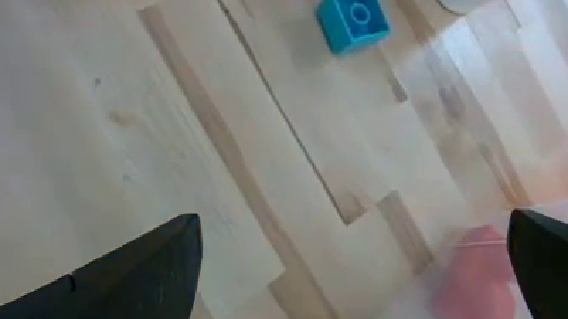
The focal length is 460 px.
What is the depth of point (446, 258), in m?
0.294
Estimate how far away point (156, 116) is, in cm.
22.9
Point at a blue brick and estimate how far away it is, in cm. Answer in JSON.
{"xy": [349, 12], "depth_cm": 27.0}
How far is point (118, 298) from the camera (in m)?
0.070
